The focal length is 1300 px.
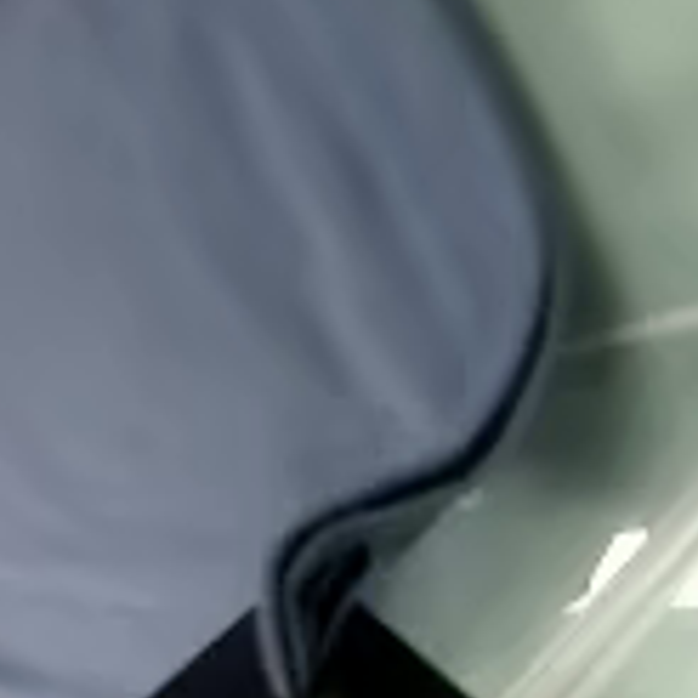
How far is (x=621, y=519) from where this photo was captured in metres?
0.17

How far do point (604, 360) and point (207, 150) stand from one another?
0.188 feet

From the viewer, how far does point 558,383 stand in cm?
16.7

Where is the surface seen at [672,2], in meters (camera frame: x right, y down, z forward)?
(0.031, -0.033, 0.128)

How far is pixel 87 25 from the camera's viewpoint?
0.554ft

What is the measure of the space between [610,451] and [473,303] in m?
0.03

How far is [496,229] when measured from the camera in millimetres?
152

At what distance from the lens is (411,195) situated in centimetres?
15.5

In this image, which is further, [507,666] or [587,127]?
[507,666]

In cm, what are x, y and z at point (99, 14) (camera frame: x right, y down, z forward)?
(-3.2, -4.3, 16.7)

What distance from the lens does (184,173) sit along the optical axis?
173 millimetres

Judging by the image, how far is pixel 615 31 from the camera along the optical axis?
0.13 meters

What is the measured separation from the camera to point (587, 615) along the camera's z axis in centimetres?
19.1

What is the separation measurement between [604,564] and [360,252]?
5.7 cm

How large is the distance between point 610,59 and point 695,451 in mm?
51

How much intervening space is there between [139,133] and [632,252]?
0.07m

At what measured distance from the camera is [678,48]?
131 mm

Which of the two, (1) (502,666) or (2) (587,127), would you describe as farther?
(1) (502,666)

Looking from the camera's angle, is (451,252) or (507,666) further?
(507,666)

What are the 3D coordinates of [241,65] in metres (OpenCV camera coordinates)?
(-0.013, -0.034, 0.158)
